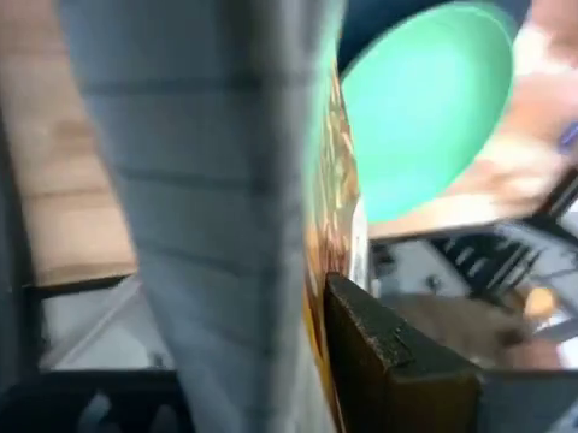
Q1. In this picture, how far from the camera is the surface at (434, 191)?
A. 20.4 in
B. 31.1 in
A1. A.

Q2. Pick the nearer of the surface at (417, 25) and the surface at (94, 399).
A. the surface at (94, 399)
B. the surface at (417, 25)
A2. A.

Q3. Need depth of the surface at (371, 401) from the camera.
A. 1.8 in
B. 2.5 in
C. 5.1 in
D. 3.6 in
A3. B.

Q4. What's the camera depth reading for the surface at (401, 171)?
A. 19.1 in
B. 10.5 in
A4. A.

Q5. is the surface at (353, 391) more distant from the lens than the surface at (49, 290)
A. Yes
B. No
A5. B.

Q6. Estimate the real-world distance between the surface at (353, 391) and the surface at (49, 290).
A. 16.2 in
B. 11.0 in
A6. A.

